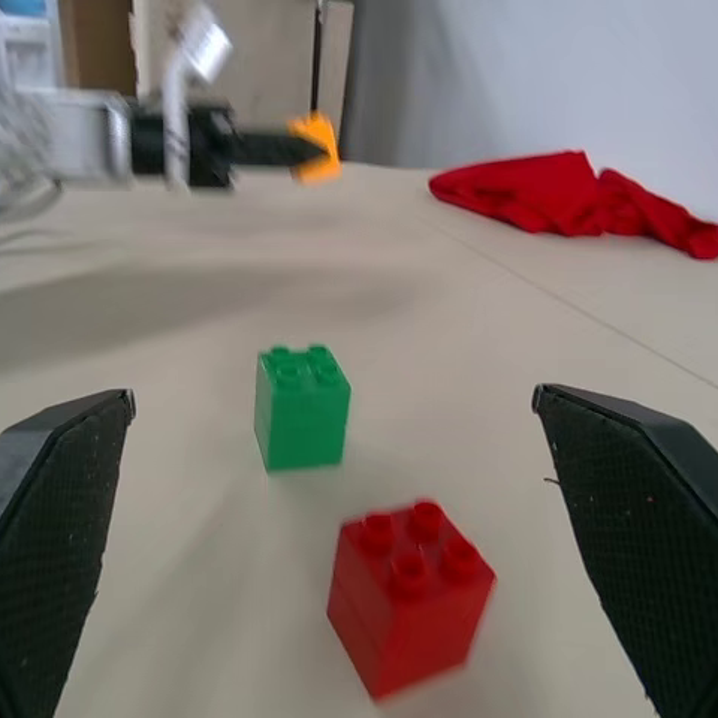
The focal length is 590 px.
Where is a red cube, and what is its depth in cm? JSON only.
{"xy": [413, 587], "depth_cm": 14.7}
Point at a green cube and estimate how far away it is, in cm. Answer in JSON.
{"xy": [304, 392], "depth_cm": 22.7}
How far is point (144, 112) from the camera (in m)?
0.381
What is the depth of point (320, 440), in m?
0.240
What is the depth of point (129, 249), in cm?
45.3
